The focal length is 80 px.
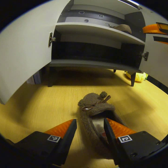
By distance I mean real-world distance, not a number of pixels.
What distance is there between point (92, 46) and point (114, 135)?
58.1 centimetres

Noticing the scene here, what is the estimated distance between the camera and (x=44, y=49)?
0.589ft

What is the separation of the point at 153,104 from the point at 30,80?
2.144 ft

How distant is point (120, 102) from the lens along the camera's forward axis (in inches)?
10.26

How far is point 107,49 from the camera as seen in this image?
51.0cm

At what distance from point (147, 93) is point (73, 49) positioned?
610 mm

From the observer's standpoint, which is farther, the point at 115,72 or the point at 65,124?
the point at 115,72

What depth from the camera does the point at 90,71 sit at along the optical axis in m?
0.546

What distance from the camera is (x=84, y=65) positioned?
283 millimetres

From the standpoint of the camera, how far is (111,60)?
1.506 feet

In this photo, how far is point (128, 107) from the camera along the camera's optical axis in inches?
9.30

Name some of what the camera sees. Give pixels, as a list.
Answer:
- floor shoe (95,116)

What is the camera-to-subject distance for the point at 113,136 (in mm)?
70

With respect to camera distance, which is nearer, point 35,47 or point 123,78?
point 35,47

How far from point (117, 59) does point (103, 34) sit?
29.0cm

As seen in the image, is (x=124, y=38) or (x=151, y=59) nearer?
(x=151, y=59)

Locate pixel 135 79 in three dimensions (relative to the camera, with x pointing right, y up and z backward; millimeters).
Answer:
(365, 36, -443)

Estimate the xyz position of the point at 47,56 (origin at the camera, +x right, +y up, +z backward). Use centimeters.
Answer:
(-12.5, 10.5, -21.4)
